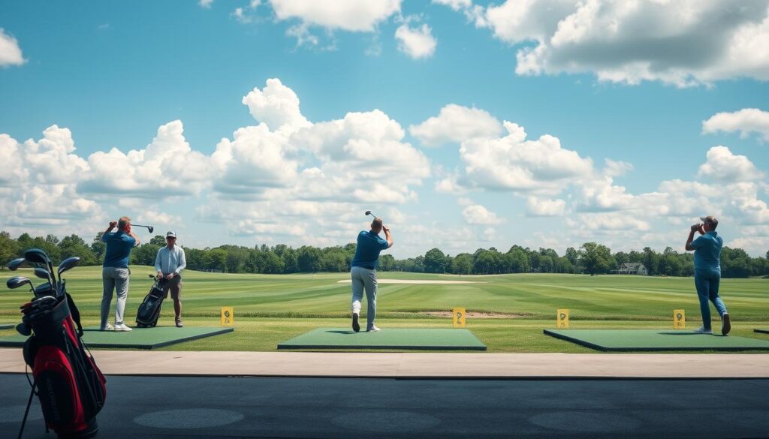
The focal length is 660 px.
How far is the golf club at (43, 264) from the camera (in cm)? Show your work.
Edge pixels: (28, 249), (52, 287)
Physical size: about 39.8 cm
Size in pixels = sqrt((52 - 28)^2 + (287 - 249)^2) = 45 px
Distance = focal length * physical size / size in pixels = 660 * 39.8 / 45 = 583.7 cm
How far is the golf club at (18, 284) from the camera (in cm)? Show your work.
Edge pixels: (6, 282), (33, 285)
Physical size: about 22.9 cm
Size in pixels = sqrt((33 - 6)^2 + (285 - 282)^2) = 27 px
Distance = focal length * physical size / size in pixels = 660 * 22.9 / 27 = 559.8 cm
